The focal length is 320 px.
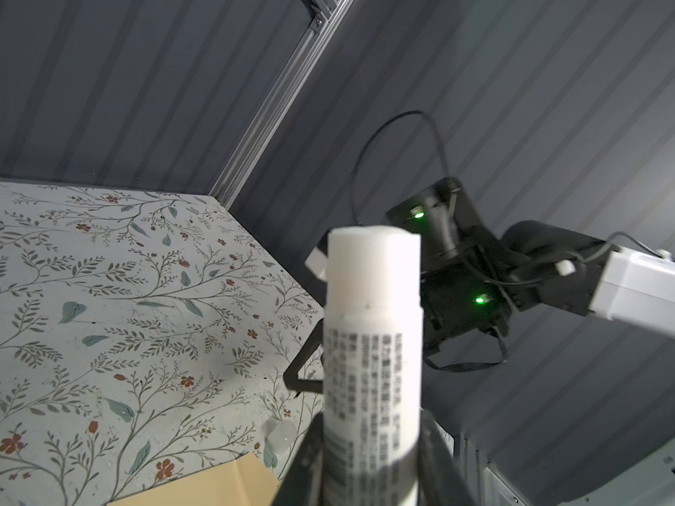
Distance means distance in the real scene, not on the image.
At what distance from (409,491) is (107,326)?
0.405 m

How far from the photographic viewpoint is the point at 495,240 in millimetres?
262

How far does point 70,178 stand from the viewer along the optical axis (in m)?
0.541

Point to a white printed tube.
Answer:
(373, 308)

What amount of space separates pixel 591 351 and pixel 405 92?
22.33 inches

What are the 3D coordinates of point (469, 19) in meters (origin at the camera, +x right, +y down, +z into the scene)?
(0.247, -0.404, 0.567)

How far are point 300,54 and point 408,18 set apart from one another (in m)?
0.232

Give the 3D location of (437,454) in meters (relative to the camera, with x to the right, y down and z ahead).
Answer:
(0.023, 0.043, 0.073)

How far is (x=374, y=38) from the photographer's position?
0.640 metres

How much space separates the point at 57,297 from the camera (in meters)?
0.372

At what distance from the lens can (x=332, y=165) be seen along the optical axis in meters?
0.703

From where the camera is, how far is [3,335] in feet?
1.042

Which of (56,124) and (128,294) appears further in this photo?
(56,124)

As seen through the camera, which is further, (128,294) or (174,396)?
(128,294)

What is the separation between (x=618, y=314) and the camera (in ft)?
0.791

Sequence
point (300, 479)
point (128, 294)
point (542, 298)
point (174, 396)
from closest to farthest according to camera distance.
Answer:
point (300, 479)
point (542, 298)
point (174, 396)
point (128, 294)

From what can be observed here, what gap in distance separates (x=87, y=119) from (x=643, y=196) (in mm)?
870

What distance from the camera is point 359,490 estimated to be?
0.067 metres
